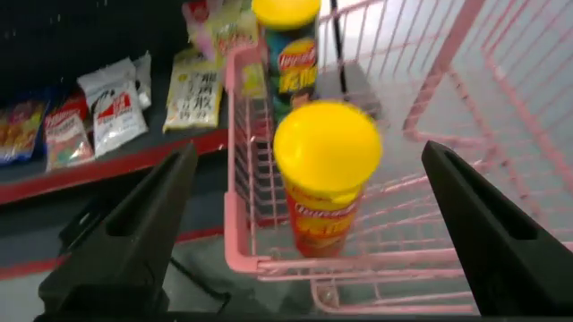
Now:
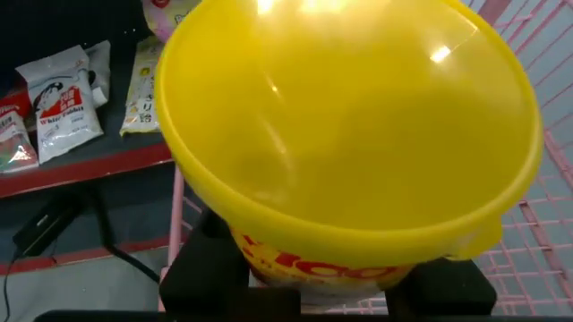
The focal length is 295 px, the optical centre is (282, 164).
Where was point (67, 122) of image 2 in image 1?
[119, 122]
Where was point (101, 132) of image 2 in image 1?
[146, 129]
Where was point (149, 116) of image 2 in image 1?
[187, 114]
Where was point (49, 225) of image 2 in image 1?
[91, 222]
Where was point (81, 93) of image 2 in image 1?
[129, 97]
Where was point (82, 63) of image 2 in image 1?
[130, 73]
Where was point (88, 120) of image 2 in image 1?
[136, 119]
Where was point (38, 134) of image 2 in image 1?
[95, 133]
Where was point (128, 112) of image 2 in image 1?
[169, 111]
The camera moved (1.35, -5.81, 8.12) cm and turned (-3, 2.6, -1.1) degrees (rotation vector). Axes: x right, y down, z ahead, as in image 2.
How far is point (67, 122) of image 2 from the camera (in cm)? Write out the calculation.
Same point in image 1: (119, 122)
Lens distortion: small
Corrected for the turn = (119, 122) rotated by (3, -2.6, 1.1) degrees = (100, 101)
Parallax in x = 100 - 67 = 33 px
Pixels from centre = 100 - 282 = -182 px
Depth = (focal length × move right - pixels from centre × move ahead) / parallax = (295 × 1.35 - (-182) × 8.12) / 33 = (398.25 - (-1477.84)) / 33 = 1876.09 / 33 = 56.9 cm
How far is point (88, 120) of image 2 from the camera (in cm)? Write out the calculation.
Same point in image 1: (136, 119)
Lens distortion: small
Corrected for the turn = (136, 119) rotated by (3, -2.6, 1.1) degrees = (118, 99)
Parallax in x = 118 - 88 = 30 px
Pixels from centre = 118 - 282 = -164 px
Depth = (focal length × move right - pixels from centre × move ahead) / parallax = (295 × 1.35 - (-164) × 8.12) / 30 = (398.25 - (-1331.68)) / 30 = 1729.93 / 30 = 57.7 cm
